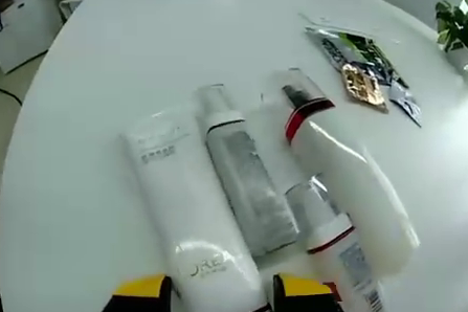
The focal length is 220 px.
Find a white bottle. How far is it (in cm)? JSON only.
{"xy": [264, 217], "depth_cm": 11.5}
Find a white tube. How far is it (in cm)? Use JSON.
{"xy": [213, 270], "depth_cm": 10.2}
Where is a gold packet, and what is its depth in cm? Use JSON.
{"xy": [361, 86], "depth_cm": 20.5}
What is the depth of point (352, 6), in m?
0.40
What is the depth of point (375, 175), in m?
0.12
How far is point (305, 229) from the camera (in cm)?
12.1
